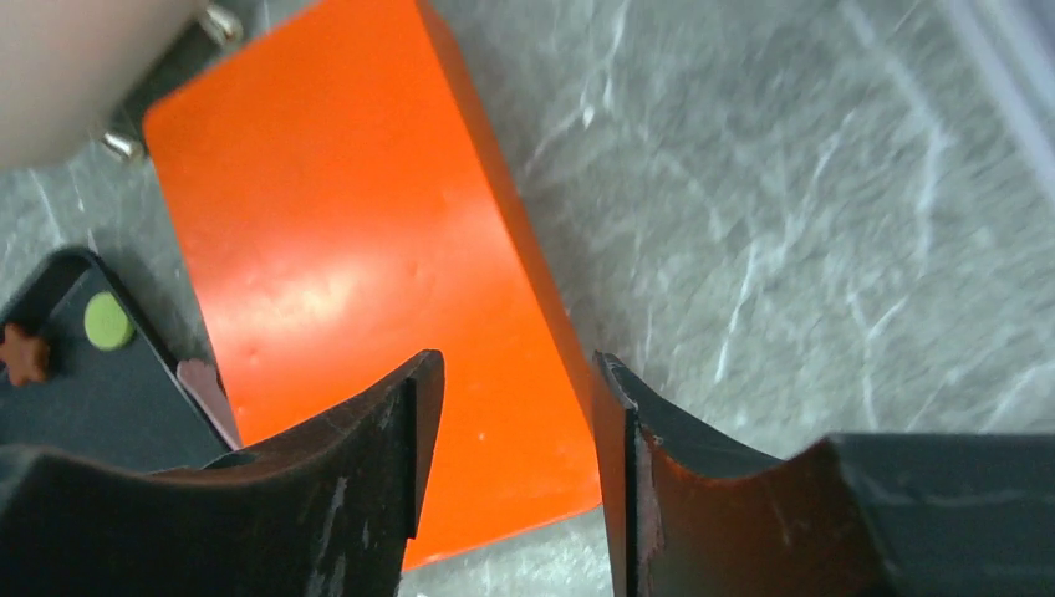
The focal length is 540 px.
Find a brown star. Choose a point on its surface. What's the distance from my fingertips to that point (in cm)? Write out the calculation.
Where the fingertips would meet: at (516, 364), depth ≈ 14.9 cm
Brown star: at (24, 348), depth ≈ 42.7 cm
Forward = object depth - fingertip depth = 42.7 - 14.9 = 27.8 cm
Right of the fingertips ≈ -40.4 cm
Down from the fingertips ≈ 2.4 cm
Total distance = √(forward² + right² + down²) = √(27.8² + (-40.4)² + 2.4²) = 49.1 cm
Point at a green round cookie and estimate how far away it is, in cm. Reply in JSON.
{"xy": [107, 323], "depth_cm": 42.1}
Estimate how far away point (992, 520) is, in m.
0.031
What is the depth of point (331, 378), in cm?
30.1
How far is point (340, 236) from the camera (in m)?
0.302
